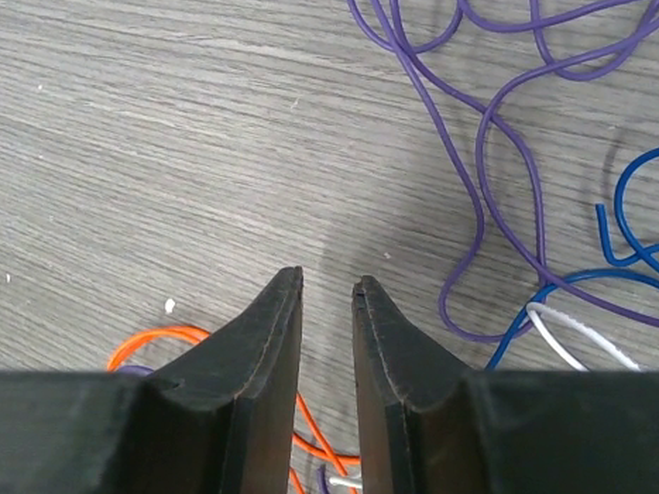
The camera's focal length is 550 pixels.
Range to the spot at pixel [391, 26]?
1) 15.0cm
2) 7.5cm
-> 1) 15.0cm
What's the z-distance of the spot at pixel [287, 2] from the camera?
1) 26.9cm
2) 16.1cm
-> 2) 16.1cm
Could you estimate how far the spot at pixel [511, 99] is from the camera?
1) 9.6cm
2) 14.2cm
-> 2) 14.2cm
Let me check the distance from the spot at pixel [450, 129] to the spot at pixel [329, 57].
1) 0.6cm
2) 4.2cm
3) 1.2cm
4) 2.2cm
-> 2) 4.2cm
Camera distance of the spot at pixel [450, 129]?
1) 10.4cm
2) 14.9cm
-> 2) 14.9cm
